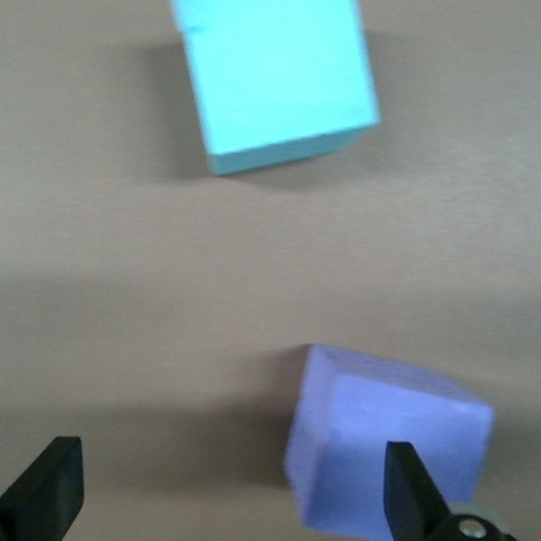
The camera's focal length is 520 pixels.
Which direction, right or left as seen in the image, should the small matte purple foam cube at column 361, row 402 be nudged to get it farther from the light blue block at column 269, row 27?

Right

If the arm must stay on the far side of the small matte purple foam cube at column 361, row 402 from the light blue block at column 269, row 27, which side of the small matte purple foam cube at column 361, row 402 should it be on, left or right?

Right

